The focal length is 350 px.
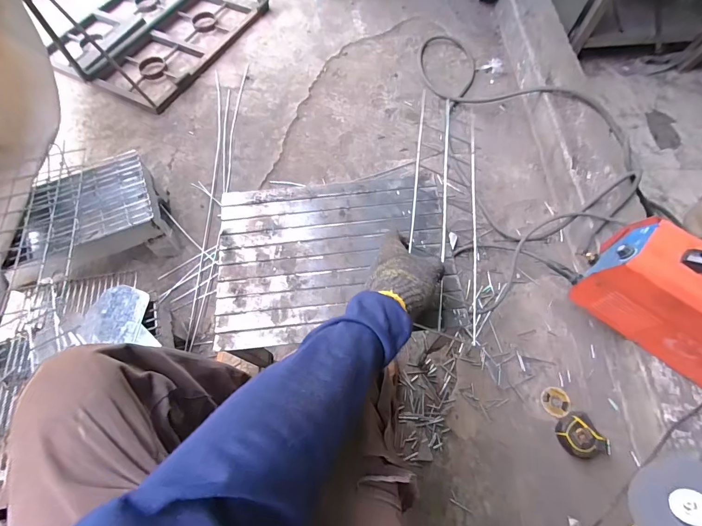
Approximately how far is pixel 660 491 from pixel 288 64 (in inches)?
57.08

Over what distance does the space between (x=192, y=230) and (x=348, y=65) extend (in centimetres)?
81.3

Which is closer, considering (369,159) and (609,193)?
(609,193)

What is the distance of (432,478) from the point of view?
2.423ft

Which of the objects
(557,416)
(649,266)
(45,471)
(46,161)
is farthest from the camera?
(46,161)

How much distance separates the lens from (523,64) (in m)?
1.173

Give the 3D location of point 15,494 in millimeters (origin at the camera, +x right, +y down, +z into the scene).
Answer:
(-299, 207, 317)

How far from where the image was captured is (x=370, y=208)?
0.561 metres

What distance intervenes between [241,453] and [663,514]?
1.283 feet

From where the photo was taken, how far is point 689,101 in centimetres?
155.6

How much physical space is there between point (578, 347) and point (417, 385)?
398mm

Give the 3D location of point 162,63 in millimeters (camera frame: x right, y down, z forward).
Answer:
(-695, -737, 1308)

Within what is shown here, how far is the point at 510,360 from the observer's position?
840 mm

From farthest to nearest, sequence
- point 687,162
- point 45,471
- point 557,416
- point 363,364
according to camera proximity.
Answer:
point 687,162
point 557,416
point 45,471
point 363,364

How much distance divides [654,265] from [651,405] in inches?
12.38

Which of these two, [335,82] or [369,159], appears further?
[335,82]

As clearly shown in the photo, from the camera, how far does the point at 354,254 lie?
52.6cm

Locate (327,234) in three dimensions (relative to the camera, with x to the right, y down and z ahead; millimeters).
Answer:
(-36, -44, 541)

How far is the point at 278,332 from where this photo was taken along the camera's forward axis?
483 mm

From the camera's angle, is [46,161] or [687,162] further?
[687,162]

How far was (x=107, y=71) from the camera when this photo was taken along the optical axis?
4.043 ft

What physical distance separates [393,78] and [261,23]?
0.601 meters

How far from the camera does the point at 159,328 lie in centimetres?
72.7
